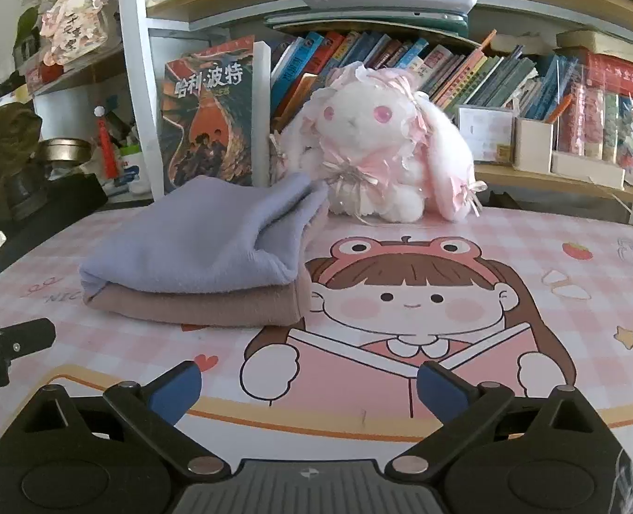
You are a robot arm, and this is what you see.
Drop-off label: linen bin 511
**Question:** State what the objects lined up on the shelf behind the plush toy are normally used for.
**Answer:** Reading

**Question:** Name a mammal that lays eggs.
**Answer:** The platypus

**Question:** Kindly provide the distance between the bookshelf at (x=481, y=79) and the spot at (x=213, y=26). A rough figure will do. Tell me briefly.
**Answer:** Estimated: 45 centimeters.

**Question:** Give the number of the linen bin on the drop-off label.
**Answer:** 511

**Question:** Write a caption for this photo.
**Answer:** A robot gripper faces folded cloths and a plush rabbit on a desk with a cartoon-print cover.

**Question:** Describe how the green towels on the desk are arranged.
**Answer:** The towels are not green; one bluish-purple and one brownish-pink cloth are folded and stacked.

